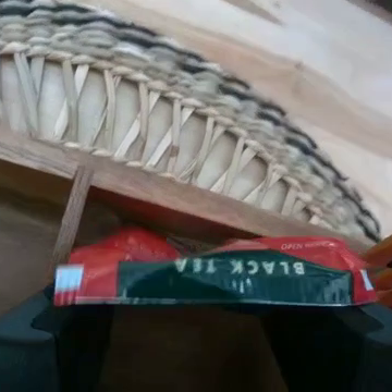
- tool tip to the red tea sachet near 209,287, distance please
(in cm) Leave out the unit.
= 4.5
